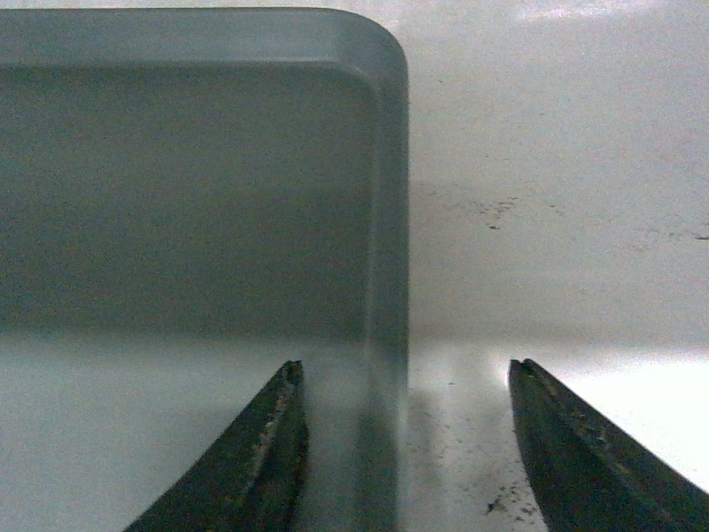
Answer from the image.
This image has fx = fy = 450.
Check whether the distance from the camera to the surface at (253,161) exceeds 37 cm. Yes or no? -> No.
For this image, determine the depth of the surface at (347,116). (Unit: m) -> 0.155 m.
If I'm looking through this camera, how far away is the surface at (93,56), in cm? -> 17.9 cm.
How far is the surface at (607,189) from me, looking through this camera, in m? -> 0.135 m.
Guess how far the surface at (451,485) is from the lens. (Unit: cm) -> 9.3 cm.
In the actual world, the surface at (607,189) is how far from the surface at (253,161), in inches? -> 4.4 in.
